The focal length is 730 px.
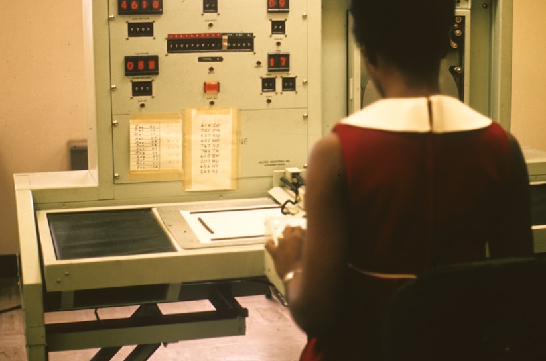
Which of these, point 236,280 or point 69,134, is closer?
point 236,280

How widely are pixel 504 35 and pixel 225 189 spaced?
1012mm

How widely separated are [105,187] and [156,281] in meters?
0.52

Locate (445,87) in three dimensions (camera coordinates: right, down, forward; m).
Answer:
(0.54, -0.29, 2.29)

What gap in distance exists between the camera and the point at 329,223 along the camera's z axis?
102 centimetres

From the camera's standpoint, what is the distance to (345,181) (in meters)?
1.00

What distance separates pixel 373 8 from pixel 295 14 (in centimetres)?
111

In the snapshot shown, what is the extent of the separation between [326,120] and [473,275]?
1290 mm

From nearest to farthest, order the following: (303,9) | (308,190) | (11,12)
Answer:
(308,190)
(303,9)
(11,12)

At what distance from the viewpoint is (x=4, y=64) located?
3963 mm

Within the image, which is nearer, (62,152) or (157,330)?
(157,330)

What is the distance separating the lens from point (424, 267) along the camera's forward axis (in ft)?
3.45

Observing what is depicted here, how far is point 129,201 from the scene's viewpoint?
6.85 ft

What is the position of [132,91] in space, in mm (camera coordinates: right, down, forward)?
(-396, -251, 2033)

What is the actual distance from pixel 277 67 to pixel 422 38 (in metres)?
1.12

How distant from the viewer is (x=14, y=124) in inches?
159

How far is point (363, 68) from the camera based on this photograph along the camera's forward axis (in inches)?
88.1

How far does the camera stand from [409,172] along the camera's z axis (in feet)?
3.31

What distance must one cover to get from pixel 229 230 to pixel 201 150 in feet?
1.18

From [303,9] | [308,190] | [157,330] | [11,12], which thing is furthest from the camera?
[11,12]

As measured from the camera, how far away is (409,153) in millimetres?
1013

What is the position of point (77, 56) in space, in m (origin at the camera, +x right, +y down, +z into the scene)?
(-1.10, -0.70, 4.06)

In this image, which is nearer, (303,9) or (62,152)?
(303,9)
